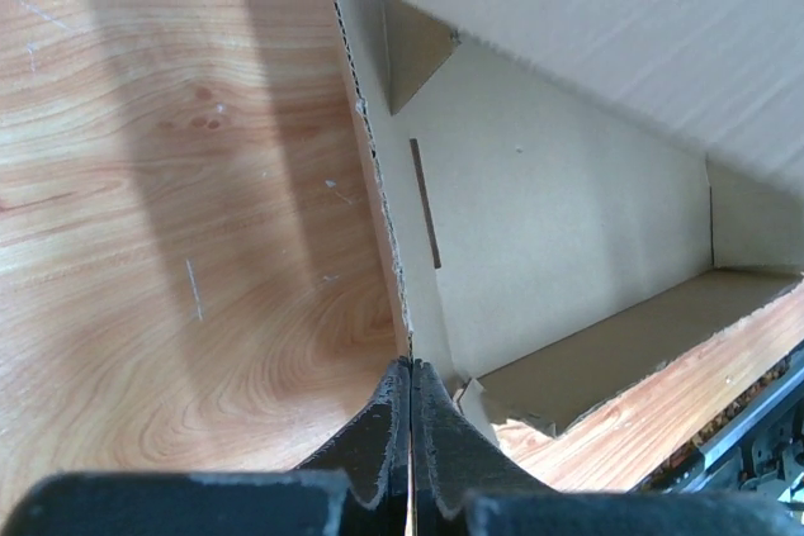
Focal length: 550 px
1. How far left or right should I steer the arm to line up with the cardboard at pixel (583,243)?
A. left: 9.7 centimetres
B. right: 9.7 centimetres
B. right: 9.7 centimetres
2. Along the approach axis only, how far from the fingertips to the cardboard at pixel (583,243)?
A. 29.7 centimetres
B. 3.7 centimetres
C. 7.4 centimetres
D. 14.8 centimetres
D. 14.8 centimetres
